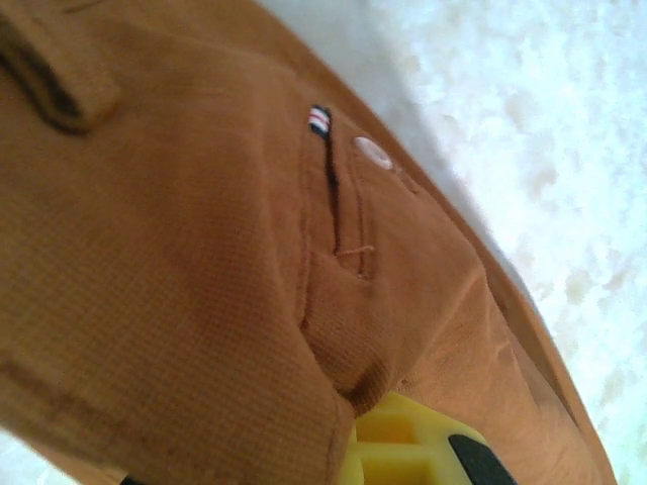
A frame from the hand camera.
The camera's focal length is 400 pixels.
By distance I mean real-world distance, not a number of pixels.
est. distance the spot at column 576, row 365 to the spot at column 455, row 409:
20.4 cm
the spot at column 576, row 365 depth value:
37.3 cm
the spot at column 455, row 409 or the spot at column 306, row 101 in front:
The spot at column 306, row 101
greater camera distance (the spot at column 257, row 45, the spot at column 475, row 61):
The spot at column 475, row 61
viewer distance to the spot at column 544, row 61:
30.8 cm
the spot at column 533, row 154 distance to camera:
31.6 cm
